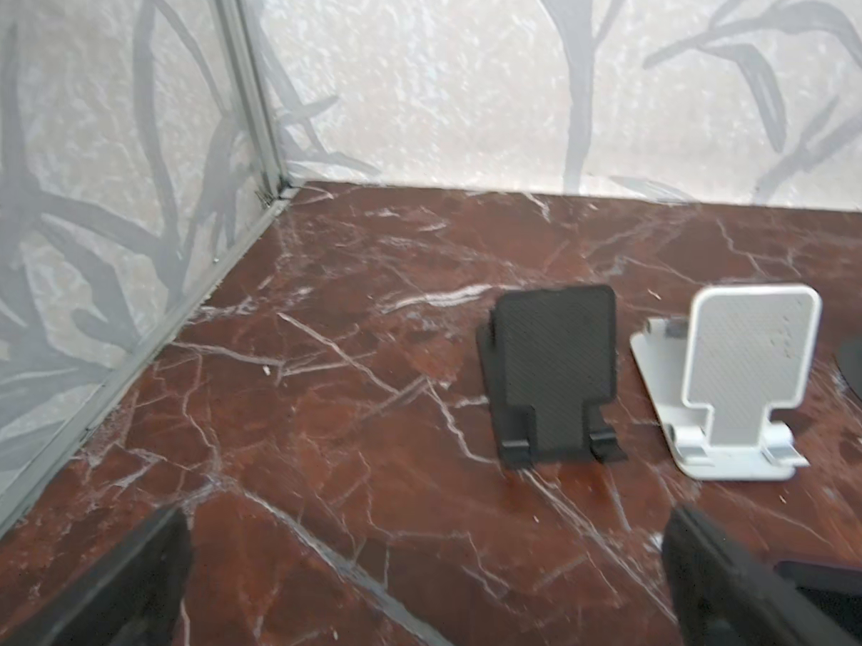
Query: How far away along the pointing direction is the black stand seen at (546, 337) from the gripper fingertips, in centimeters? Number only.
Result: 16.4
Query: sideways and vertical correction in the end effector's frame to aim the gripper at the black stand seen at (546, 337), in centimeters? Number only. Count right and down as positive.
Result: (7.0, 7.2)
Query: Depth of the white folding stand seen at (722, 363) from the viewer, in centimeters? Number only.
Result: 26.7
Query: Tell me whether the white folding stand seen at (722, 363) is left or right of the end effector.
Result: right
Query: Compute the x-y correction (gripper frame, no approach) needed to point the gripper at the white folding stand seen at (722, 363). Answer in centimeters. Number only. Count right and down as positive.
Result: (16.7, 8.0)
